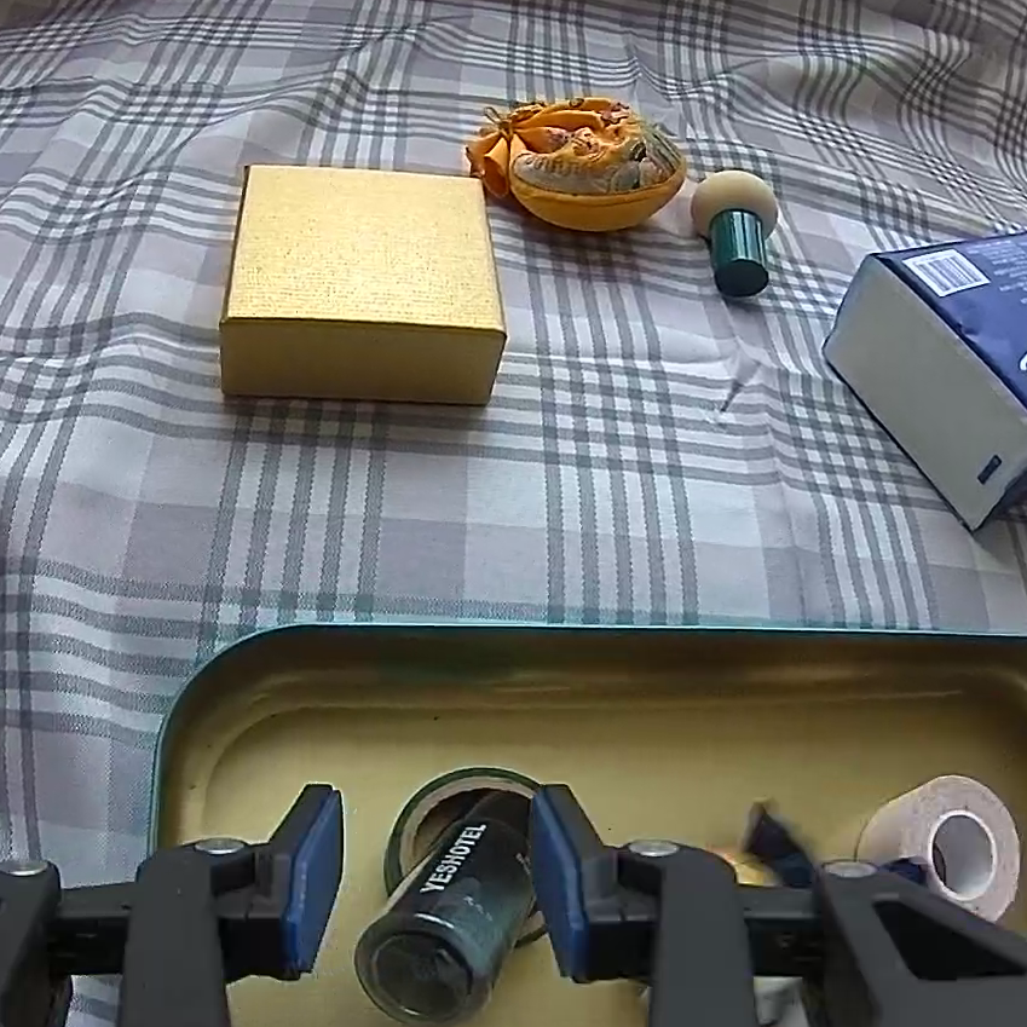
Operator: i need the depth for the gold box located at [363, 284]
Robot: 270 millimetres
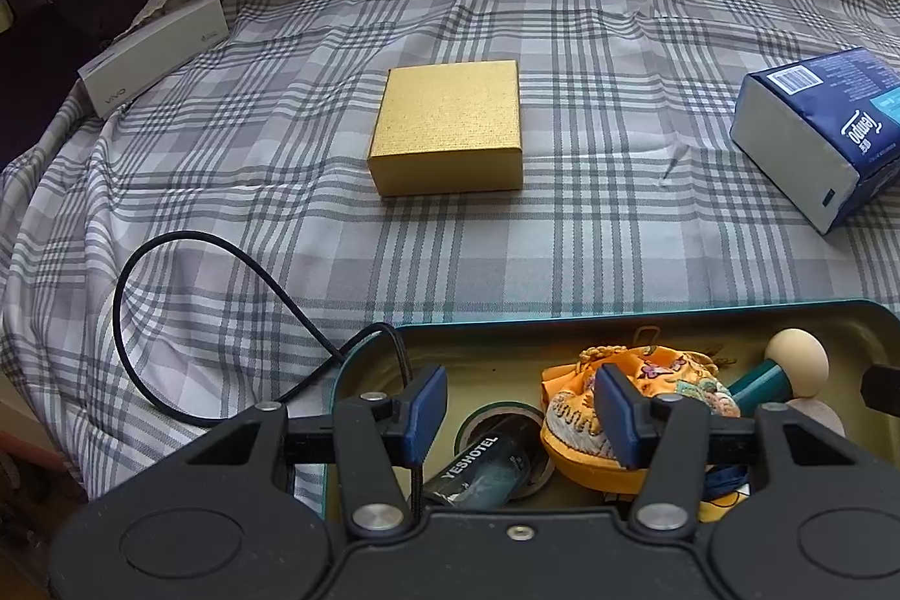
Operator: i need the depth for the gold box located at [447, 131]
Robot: 265 millimetres
